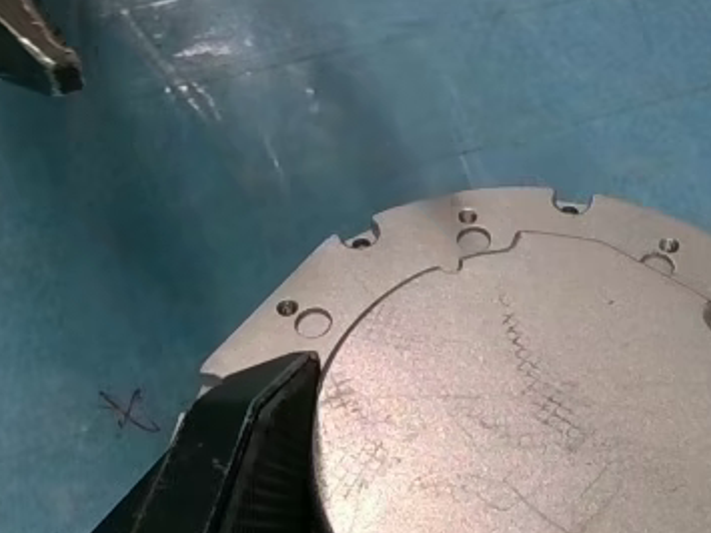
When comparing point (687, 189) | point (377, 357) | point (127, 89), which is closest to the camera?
point (377, 357)

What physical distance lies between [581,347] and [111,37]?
0.149 meters

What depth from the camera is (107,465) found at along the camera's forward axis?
5.45 inches

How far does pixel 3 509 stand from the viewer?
0.446 ft

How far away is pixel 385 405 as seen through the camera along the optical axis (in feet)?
0.306

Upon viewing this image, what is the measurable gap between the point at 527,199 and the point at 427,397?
0.040 m

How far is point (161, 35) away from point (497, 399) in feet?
0.466

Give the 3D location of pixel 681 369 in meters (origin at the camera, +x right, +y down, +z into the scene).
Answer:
(0.040, 0.013, 0.092)

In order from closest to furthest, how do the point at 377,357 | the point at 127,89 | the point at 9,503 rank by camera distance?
1. the point at 377,357
2. the point at 9,503
3. the point at 127,89

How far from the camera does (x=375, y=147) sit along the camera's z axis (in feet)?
0.570

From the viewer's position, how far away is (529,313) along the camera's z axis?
10.0cm

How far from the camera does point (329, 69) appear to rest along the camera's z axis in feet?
0.616

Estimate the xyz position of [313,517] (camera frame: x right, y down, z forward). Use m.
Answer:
(-0.005, 0.028, 0.088)

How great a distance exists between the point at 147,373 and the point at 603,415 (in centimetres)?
8.9

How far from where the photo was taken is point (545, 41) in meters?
0.190

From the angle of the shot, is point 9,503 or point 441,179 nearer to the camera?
point 9,503

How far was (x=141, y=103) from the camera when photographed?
18.6cm

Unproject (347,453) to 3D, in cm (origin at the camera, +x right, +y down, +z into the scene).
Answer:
(-0.1, 2.1, 8.9)

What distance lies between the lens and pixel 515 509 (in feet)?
0.271

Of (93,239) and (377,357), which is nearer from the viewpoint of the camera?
(377,357)

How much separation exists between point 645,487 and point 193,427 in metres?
0.049

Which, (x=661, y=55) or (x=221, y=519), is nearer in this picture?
(x=221, y=519)

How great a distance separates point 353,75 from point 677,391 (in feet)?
0.389
